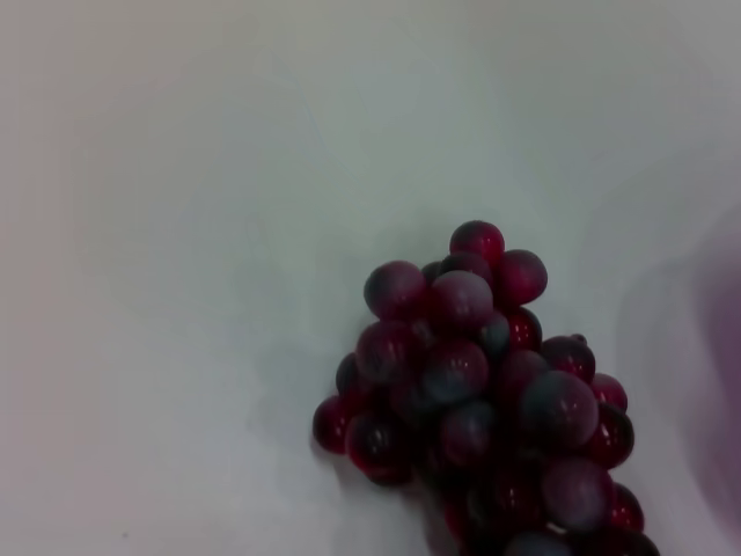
[request] Teleop here, how wide is the grape @ (395, 286) so I can set the jaws? Tell me briefly.
[reply] To fit around the grape @ (395, 286), the fingers should spread 1.8 cm.
[request] Estimate the camera's range to the grape @ (395, 286). Tell me briefly.
[reply] In camera coordinates, the grape @ (395, 286) has a depth of 20.3 cm.
